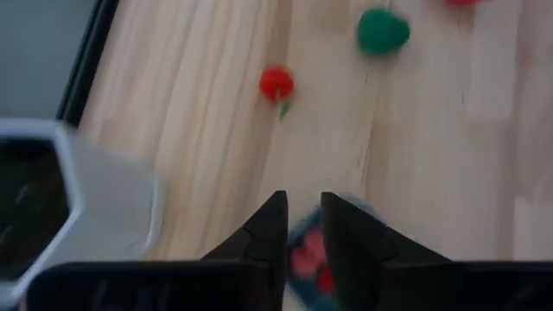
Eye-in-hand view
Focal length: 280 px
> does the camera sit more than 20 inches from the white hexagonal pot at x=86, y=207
No
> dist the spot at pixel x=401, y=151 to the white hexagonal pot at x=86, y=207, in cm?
28.9 centimeters
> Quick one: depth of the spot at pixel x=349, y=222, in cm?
7.8 centimeters
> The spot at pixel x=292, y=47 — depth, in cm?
34.4 centimeters
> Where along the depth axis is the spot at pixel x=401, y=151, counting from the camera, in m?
0.295 meters
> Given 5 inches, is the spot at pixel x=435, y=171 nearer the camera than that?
No
